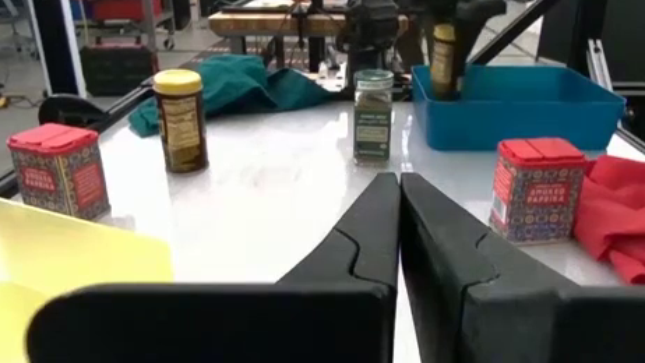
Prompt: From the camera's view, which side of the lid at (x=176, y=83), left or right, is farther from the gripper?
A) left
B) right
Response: A

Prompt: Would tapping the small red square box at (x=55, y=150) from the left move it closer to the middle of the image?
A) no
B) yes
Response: B

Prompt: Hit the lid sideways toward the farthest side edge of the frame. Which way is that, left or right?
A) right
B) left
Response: A

